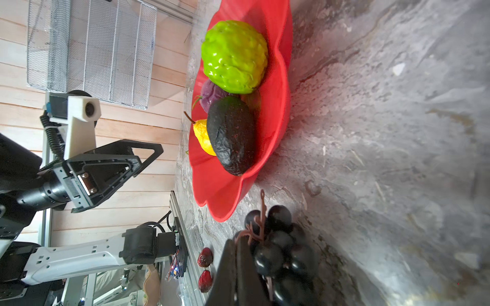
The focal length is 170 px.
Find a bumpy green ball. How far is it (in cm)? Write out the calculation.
Pixel: (233, 48)
Edges: (201, 57), (267, 57)
Apparent size = 267 - 201 = 66 px
True size: about 6.9 cm
Depth = focal length * true size / apparent size = 170 * 6.9 / 66 = 17.8 cm
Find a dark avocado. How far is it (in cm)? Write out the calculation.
Pixel: (230, 117)
Edges: (229, 96), (233, 174)
Apparent size = sqrt((233 - 229)^2 + (174 - 96)^2) = 78 px
True size: about 8.4 cm
Depth = focal length * true size / apparent size = 170 * 8.4 / 78 = 18.3 cm
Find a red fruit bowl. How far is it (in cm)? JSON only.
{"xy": [220, 189], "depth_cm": 21.7}
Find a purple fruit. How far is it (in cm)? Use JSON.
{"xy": [211, 91], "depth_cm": 23.4}
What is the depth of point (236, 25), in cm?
17.1
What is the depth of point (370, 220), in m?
0.098
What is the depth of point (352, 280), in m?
0.104
